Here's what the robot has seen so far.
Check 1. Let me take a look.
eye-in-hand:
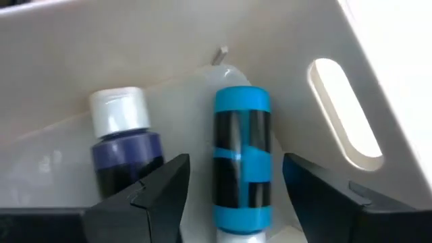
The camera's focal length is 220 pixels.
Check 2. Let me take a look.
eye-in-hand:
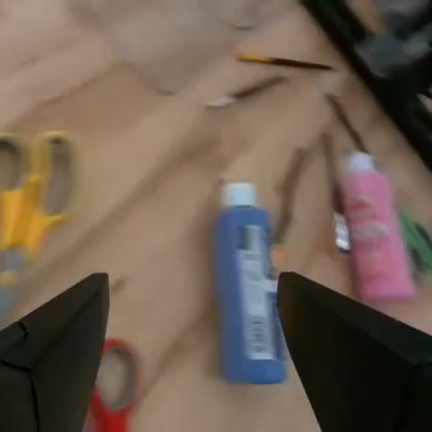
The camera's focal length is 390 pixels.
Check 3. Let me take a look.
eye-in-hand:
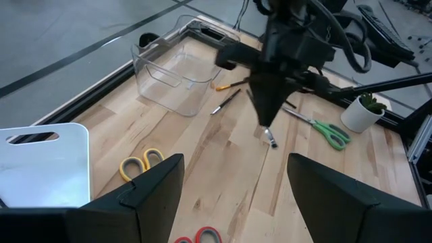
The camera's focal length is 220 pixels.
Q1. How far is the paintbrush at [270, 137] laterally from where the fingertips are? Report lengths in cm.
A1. Right: 10.7 centimeters.

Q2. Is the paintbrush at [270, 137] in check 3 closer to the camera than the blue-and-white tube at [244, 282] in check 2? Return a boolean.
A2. False

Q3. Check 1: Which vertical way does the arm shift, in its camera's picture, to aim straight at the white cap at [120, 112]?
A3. Up.

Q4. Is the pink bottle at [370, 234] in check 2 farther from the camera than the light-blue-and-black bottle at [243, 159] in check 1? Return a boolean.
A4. True

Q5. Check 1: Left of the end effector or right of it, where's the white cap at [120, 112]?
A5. Left.

